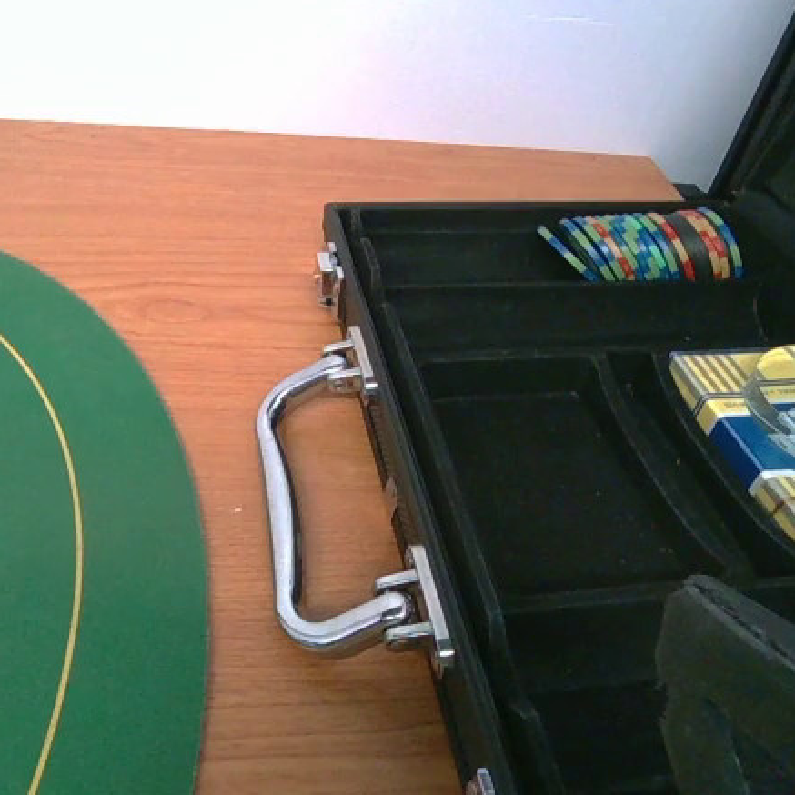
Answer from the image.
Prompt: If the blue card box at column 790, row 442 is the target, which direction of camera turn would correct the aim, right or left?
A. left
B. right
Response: B

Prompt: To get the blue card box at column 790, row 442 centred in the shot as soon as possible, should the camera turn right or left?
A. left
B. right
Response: B

